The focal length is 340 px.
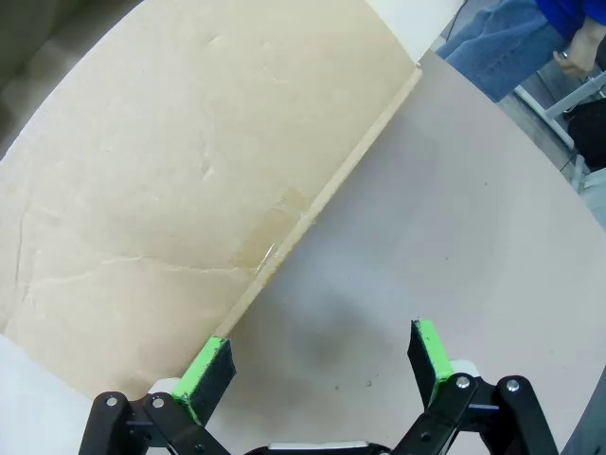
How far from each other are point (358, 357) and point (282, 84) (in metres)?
0.206

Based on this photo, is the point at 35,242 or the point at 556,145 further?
the point at 556,145

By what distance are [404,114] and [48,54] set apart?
372 millimetres

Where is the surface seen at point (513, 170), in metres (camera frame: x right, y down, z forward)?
(0.215, -0.066, 0.302)

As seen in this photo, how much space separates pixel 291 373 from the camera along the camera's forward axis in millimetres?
247

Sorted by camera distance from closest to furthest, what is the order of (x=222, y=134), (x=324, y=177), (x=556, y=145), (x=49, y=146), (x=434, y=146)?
(x=49, y=146)
(x=222, y=134)
(x=324, y=177)
(x=434, y=146)
(x=556, y=145)

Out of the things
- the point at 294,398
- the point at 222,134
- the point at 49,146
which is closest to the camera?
the point at 49,146

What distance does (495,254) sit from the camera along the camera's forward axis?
0.285 m

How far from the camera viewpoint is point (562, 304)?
29.0cm

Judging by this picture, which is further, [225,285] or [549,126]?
[549,126]

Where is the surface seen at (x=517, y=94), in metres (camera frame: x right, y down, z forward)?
(1.068, -0.702, 1.377)

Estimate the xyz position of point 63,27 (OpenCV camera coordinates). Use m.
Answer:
(-0.260, -0.224, 0.254)

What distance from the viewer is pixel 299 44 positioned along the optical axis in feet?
0.457

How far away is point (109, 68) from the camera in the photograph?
0.104m

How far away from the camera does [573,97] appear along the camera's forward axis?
1.179 m

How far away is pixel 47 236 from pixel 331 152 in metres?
0.128

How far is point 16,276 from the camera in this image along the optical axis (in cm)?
9.8

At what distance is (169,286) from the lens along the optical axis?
131mm

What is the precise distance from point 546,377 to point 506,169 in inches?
8.89

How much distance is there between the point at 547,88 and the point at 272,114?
2018 mm

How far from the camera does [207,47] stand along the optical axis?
120 mm

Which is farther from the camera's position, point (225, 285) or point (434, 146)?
point (434, 146)

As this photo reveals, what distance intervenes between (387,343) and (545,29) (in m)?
0.742
